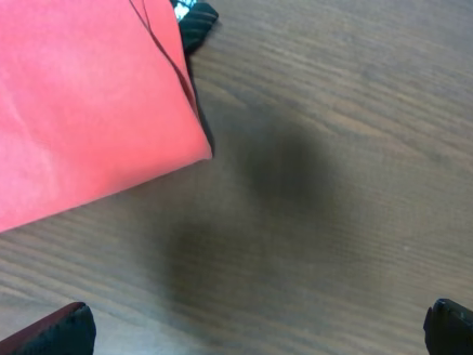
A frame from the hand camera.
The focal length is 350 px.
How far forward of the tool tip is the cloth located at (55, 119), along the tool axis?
Something like 5.6 inches.
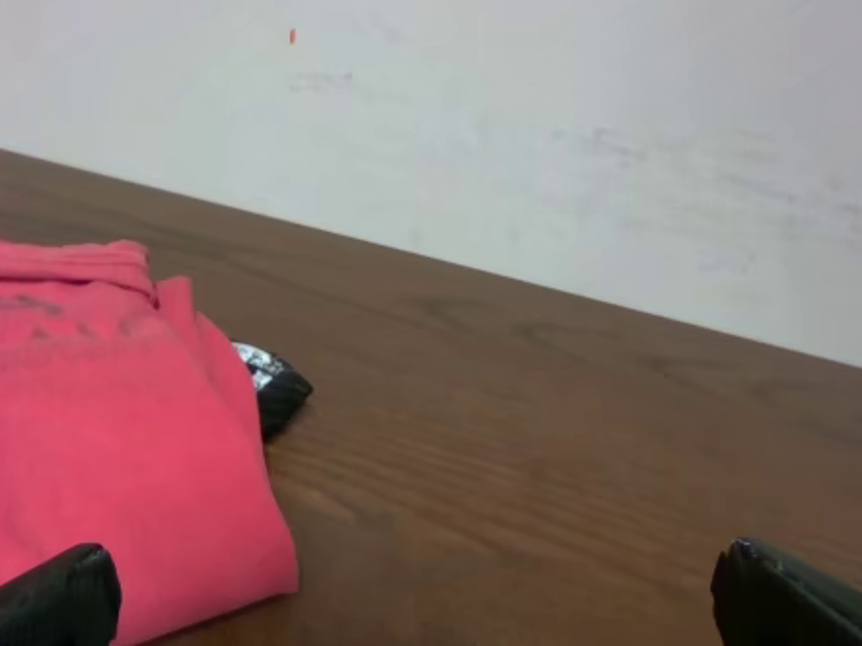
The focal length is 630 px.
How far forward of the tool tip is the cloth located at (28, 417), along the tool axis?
Something like 5.5 inches.
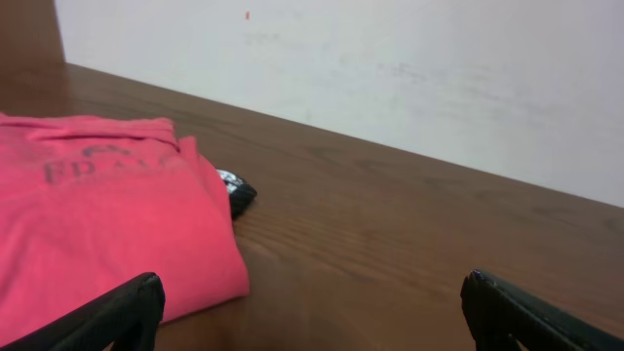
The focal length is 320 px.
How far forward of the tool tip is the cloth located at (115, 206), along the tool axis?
Something like 5.5 inches.
